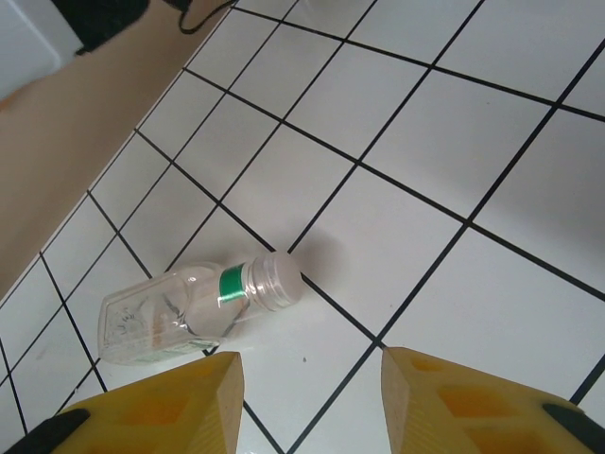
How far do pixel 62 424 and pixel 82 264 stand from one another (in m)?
0.426

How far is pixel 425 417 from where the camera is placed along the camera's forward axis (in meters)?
0.061

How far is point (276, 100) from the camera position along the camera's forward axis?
1.236 feet

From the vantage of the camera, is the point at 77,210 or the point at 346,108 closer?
the point at 346,108

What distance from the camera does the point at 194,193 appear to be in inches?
15.09

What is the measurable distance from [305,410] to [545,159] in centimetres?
23.1

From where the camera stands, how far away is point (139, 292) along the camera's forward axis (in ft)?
0.935

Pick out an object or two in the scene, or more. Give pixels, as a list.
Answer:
- green band [232, 283]

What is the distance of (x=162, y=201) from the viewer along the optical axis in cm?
40.2

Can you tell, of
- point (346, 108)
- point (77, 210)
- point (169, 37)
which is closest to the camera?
point (346, 108)

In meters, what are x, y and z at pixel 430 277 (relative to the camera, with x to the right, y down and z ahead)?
(0.086, 0.031, 0.249)

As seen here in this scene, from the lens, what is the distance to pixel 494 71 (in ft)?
0.916

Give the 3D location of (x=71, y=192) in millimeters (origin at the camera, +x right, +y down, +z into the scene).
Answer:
(-319, -53, 513)

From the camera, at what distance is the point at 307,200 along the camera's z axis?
0.316 metres

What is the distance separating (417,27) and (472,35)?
0.050m

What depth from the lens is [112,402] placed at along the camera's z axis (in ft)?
0.217

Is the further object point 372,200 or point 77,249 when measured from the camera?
point 77,249

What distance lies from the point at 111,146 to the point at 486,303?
50.1 centimetres
